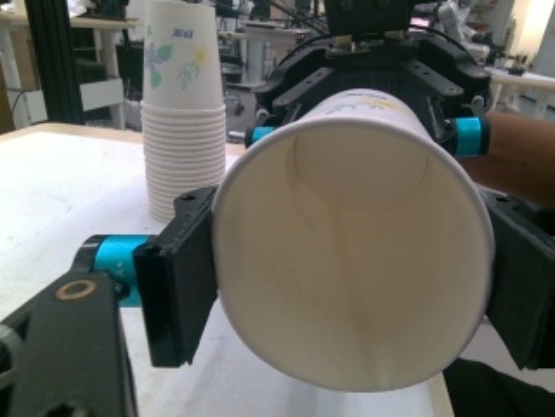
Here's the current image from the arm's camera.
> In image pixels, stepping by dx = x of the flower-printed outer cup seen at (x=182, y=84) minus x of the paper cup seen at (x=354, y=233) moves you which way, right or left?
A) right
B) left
B
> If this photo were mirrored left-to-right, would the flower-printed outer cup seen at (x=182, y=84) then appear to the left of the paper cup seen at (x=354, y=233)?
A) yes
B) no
B
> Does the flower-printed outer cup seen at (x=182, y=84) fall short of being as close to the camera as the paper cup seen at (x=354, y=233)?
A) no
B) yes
B
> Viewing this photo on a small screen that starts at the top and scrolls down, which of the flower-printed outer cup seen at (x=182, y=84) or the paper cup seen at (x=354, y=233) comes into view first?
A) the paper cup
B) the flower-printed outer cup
B
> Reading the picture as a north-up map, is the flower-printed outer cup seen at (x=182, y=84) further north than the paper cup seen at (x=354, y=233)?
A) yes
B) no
A
